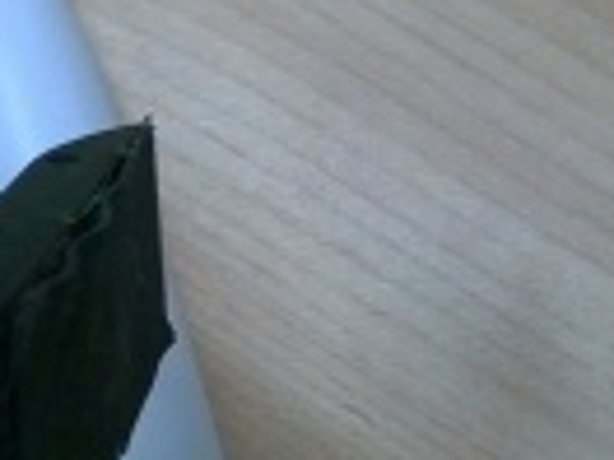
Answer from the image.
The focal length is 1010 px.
**Question:** Tell me the distance from the viewpoint to the surface at <281, 132>. Tell me briefly.
**Answer:** The surface at <281, 132> sits 160 millimeters from the camera.

**Question:** i need the depth for the toothbrush handle seen at <30, 95>
Tell me briefly.
**Answer:** The distance from the camera to the toothbrush handle seen at <30, 95> is 147 millimeters.

**Question:** Depth check: is the surface at <537, 285> in front of the surface at <86, 290> from the camera's point of view? (Y/N)
**Answer:** N.

**Question:** How far back from the lens is the surface at <300, 192>? Tell me briefly.
**Answer:** In this image, the depth of the surface at <300, 192> is roughly 158 millimeters.

**Question:** What's the camera depth reading for the surface at <579, 327>? Tell me briefly.
**Answer:** Looking through the camera, the surface at <579, 327> is about 156 millimeters away.

**Question:** dist the surface at <393, 234> to the toothbrush handle seen at <30, 95>? Tell me briefly.
**Answer:** Straight-line distance, the surface at <393, 234> to the toothbrush handle seen at <30, 95>: 57 millimeters.

